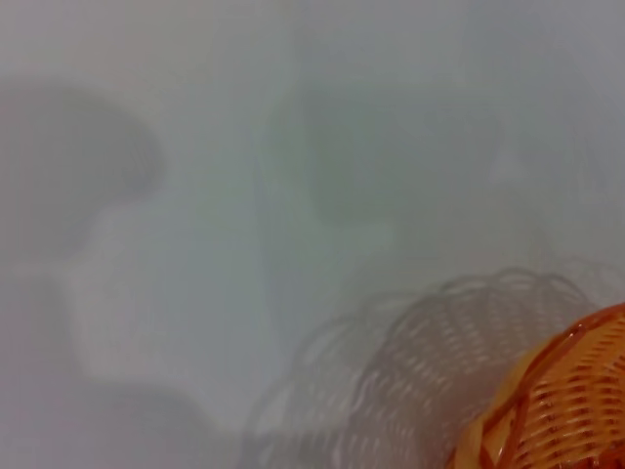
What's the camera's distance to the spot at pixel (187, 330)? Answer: 18.5 cm
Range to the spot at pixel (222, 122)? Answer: 20.5 cm
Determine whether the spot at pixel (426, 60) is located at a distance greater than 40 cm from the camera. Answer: No
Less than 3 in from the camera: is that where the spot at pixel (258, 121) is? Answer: No
